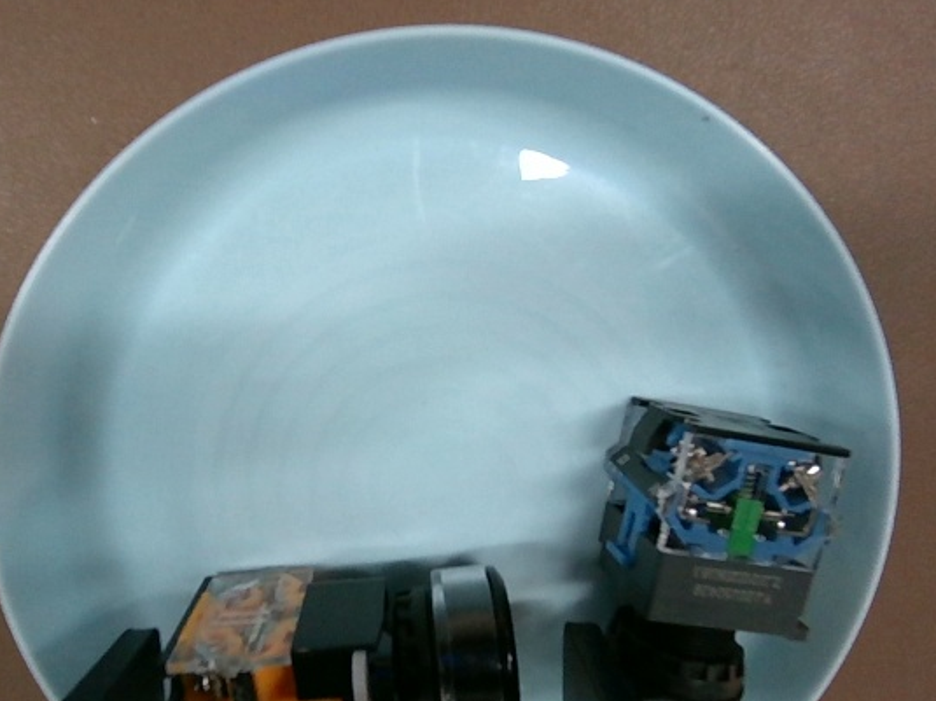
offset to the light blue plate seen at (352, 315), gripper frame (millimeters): 2 to the left, then 78 up, then 12 back
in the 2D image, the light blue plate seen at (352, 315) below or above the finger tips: above
